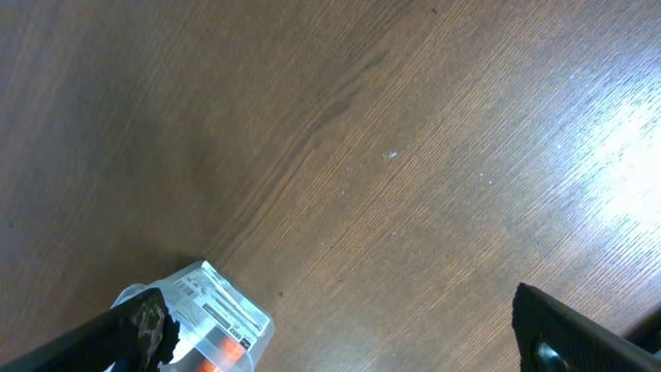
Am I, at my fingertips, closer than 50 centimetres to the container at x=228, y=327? Yes.
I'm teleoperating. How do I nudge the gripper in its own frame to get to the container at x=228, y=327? Left: 8.9 centimetres, down: 16.7 centimetres and forward: 14.5 centimetres.
